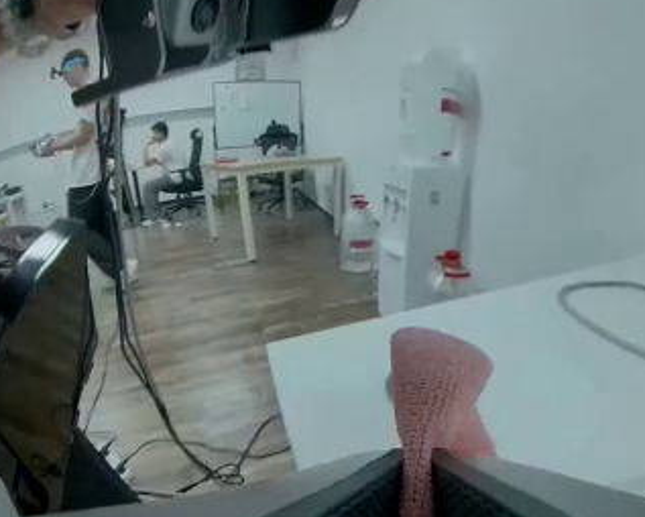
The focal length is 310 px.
Comparing the cloth at (x=436, y=387) with the point at (x=296, y=53), the nearer to the camera is the cloth at (x=436, y=387).
Comparing the point at (x=397, y=74) with the point at (x=355, y=153), the nearer to the camera is the point at (x=397, y=74).
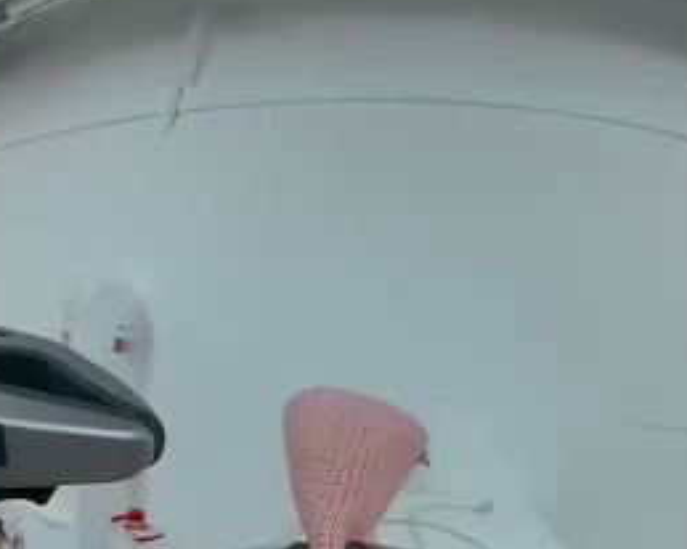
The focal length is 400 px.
Comparing the pink cloth at (x=338, y=539) with the point at (x=651, y=478), the nearer to the camera is the pink cloth at (x=338, y=539).
Comparing the point at (x=523, y=436) with the point at (x=667, y=59), the nearer to the camera is the point at (x=523, y=436).
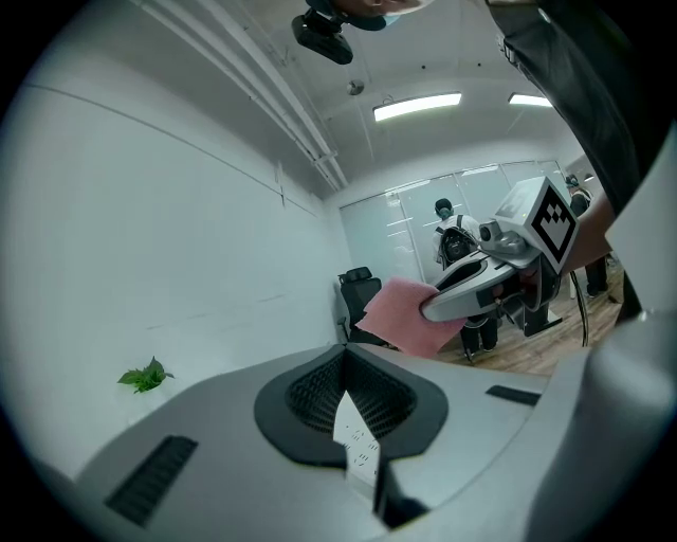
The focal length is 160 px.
Comparing the point at (x=264, y=157) with the point at (x=334, y=295), the nearer to the camera is the point at (x=264, y=157).
Comparing the point at (x=465, y=283) with the point at (x=424, y=223), the nearer to the camera is the point at (x=465, y=283).
